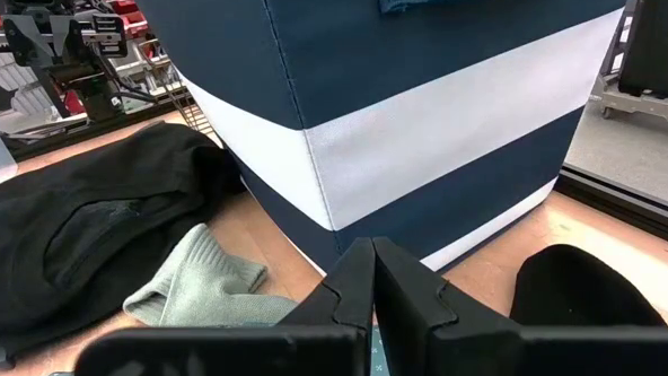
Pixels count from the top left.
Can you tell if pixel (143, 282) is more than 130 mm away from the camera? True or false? True
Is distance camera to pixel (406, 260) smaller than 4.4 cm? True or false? False
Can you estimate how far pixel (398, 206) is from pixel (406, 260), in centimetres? 12.0 cm
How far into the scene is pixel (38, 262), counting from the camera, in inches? 11.7 in
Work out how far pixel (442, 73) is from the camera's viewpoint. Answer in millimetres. 170 mm
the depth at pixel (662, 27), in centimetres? 169.6 cm
